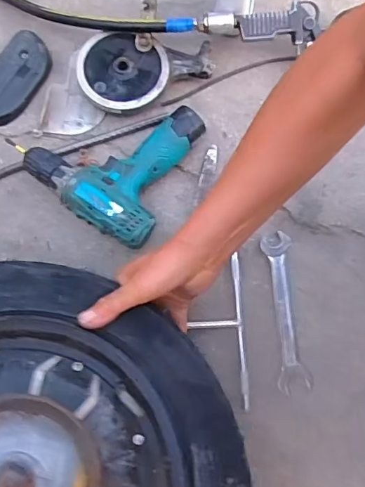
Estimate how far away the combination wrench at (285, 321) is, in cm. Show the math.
Edges: (274, 230), (295, 388)
Physical size parallel to the image plane ~ 19.4 cm
Size in the image = sqrt((295 - 274)**2 + (388 - 230)**2) = 159 px
Focal length ~ 460 px
Distance = focal length * physical size / size in the image = 460 * 19.4 / 159 = 56.1 cm
